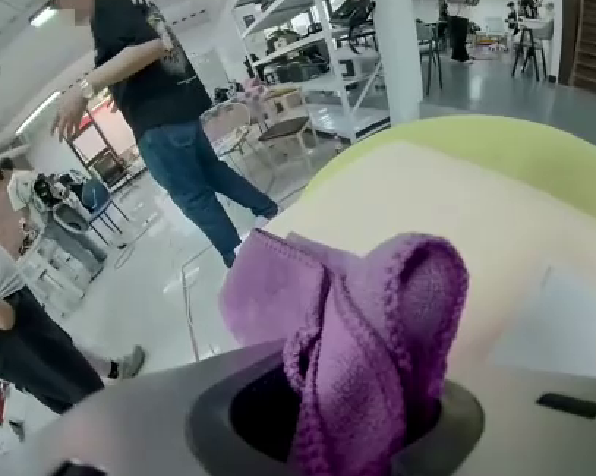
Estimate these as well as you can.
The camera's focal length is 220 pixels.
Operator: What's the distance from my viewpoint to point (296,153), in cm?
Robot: 233.0 centimeters.
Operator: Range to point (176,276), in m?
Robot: 1.621 meters.
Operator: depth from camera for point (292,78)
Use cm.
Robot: 222.9 centimeters.
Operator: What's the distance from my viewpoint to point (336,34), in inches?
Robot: 50.8 inches.
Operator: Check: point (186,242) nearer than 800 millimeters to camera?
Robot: No.
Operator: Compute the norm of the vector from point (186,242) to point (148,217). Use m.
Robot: 1.302 meters.
